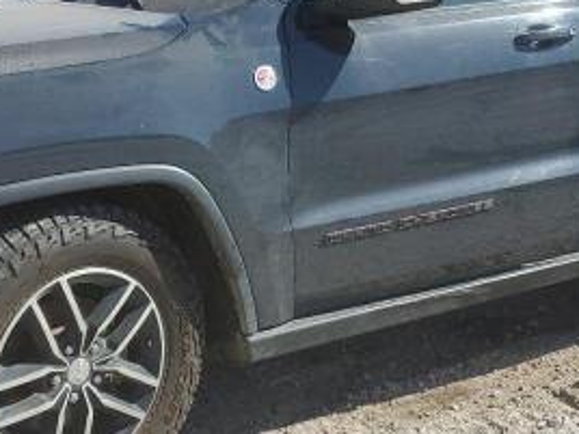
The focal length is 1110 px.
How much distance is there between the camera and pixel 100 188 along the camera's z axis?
2868mm

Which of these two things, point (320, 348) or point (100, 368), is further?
point (320, 348)

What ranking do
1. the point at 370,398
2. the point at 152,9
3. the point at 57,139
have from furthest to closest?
the point at 370,398 > the point at 152,9 > the point at 57,139

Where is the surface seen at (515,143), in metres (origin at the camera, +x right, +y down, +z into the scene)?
(0.73, -0.24, 3.62)

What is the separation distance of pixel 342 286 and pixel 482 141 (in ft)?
2.20

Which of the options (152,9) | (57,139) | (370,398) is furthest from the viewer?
(370,398)

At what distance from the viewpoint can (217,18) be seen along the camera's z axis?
306 centimetres

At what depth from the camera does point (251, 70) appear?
9.99 feet

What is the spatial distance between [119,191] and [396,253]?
91cm

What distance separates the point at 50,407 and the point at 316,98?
1.12m

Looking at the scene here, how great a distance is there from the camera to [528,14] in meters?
3.65

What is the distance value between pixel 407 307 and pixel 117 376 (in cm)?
96

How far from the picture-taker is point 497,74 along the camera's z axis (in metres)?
3.53

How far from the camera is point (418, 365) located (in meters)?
4.17

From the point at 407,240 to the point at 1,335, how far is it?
1.29m

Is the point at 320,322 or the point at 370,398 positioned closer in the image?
the point at 320,322

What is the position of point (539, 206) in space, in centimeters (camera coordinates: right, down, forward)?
(82, -4, 371)

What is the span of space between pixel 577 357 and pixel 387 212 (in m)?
1.40

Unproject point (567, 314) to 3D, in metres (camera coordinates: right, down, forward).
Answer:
(1.18, 0.41, 4.80)

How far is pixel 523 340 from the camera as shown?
4.50 m

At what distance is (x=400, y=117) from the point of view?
3.32 m

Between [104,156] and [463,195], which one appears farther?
[463,195]

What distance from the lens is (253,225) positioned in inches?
121
